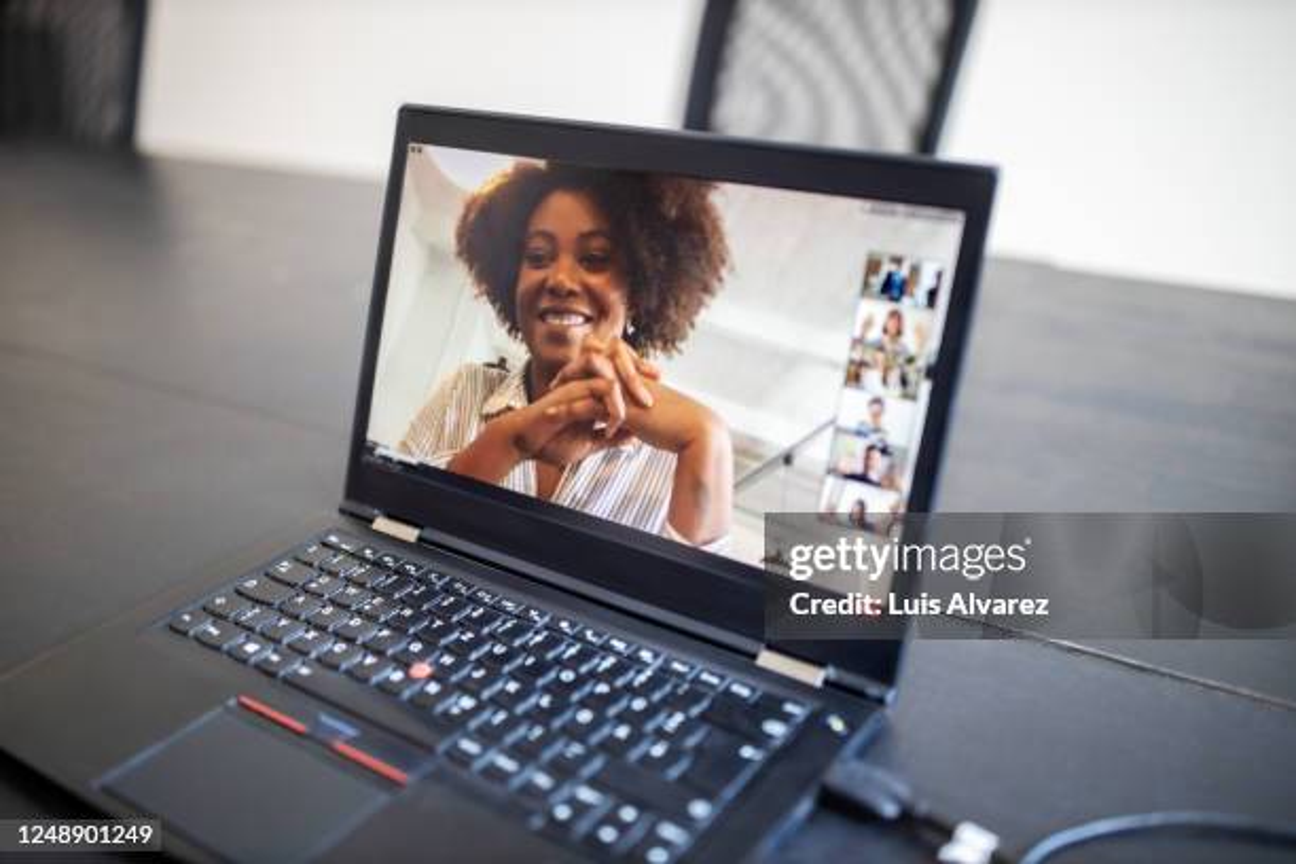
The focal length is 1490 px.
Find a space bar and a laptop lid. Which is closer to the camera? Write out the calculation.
Space bar: pixel (363, 704), depth ≈ 65.1 cm
Laptop lid: pixel (693, 316), depth ≈ 72.4 cm
Comparison: 65.1 < 72.4
Closer to the camera: space bar
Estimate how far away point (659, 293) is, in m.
0.730
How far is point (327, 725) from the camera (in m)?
0.641
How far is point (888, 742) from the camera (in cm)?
67.9
